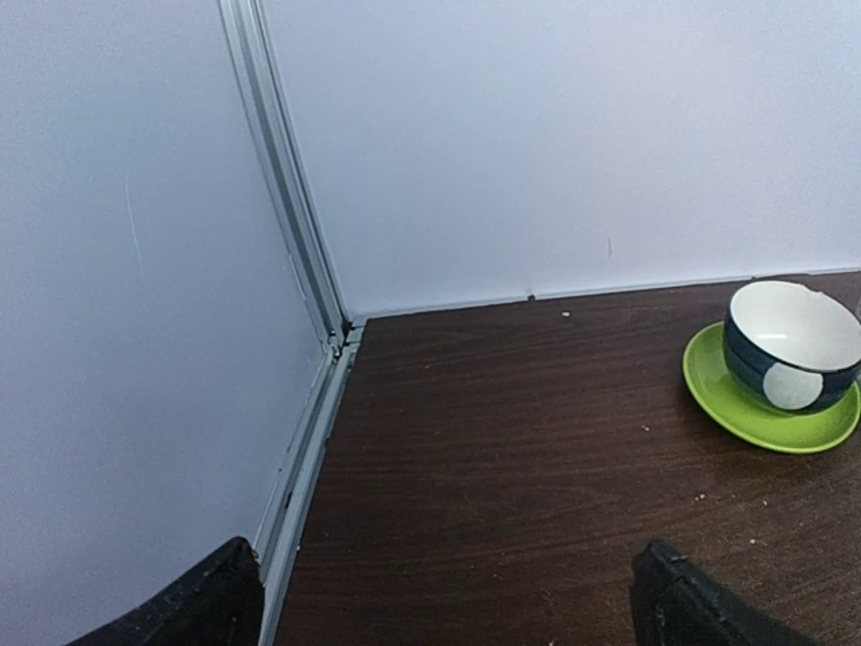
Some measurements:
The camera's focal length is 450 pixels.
Determine if the end effector, advanced 9 centimeters along its pointing direction, would still be short of the green saucer located at x=770, y=429. True or false?
True.

Tell me the sideways offset of the green saucer located at x=770, y=429 relative to the end effector. (Unit: cm)
right: 22.4

